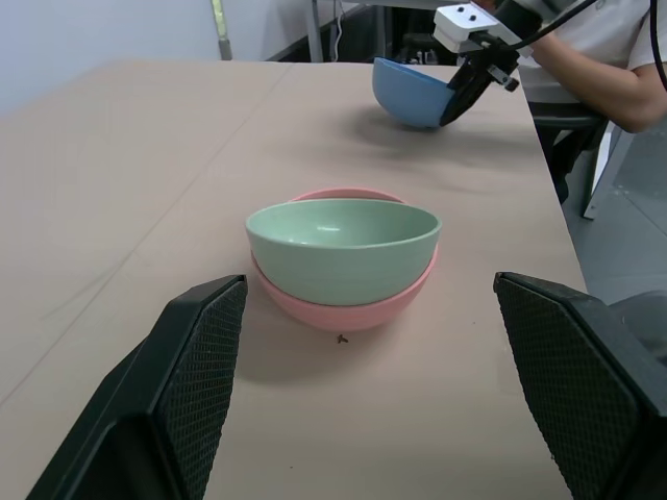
[INFO] the spot at <646, 111> camera depth: 80.3 cm
[INFO] farther from lens, the spot at <386, 142> or the spot at <525, 222>: the spot at <386, 142>
[INFO] the spot at <356, 384> depth estimate: 26.9 cm
